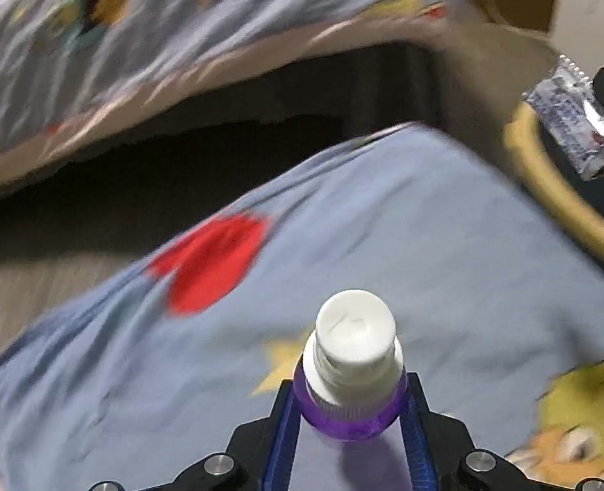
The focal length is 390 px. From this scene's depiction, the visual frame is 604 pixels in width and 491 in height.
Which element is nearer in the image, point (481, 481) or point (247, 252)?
point (481, 481)

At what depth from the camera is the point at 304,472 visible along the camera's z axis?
181 mm

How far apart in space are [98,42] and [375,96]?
1.287ft

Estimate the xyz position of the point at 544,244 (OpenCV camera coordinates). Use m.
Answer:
(0.171, -0.005, 0.239)

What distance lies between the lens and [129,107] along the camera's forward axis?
1.515 ft

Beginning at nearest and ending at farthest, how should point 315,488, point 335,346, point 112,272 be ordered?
point 335,346 < point 315,488 < point 112,272

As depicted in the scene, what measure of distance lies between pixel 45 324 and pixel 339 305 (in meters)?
0.27

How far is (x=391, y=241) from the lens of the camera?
0.26 m

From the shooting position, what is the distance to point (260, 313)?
243 mm

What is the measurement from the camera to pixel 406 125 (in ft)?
1.16

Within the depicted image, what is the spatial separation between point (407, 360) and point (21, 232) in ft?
2.98

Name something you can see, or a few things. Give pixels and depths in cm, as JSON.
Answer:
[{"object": "purple bottle", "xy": [351, 414], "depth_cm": 9.0}, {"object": "blue cartoon sheet", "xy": [478, 268], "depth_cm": 23.8}, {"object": "foil wrapper", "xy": [580, 122], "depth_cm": 12.8}]

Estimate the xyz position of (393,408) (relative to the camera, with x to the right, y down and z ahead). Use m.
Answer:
(0.024, 0.043, 0.096)

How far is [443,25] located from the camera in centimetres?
29.2

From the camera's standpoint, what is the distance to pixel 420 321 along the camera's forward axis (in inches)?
8.72

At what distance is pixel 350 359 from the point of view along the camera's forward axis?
0.08 m

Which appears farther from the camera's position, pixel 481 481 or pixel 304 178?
pixel 304 178

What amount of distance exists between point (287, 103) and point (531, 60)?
35.65 inches
